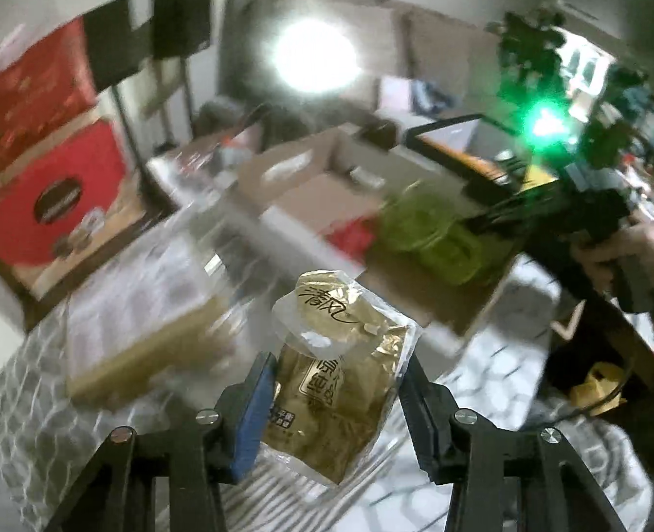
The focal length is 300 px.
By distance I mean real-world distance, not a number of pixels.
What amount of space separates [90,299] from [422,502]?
0.279 m

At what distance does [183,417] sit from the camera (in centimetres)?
17.9

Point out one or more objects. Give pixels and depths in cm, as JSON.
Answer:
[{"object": "gold pouch", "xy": [338, 379], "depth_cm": 10.5}]

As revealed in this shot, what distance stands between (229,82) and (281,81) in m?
0.358

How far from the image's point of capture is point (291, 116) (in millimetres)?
684

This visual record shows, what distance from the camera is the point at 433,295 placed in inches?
10.14

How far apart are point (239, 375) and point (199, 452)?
6.04 inches

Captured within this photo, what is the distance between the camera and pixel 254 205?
9.88 inches

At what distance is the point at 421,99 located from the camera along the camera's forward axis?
1.009m

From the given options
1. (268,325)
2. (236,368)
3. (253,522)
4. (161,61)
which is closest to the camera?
(253,522)

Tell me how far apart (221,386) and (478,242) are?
0.252 m

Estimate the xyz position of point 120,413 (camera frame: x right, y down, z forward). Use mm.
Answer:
(-163, 112, 172)

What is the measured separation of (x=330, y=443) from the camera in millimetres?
104

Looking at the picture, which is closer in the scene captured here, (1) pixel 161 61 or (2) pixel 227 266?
(2) pixel 227 266

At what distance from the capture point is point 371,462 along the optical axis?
16.8 centimetres

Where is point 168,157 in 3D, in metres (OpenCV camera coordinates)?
(-0.391, -0.272, 0.635)

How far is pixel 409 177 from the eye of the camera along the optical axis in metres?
0.319

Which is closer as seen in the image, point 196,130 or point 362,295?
point 362,295
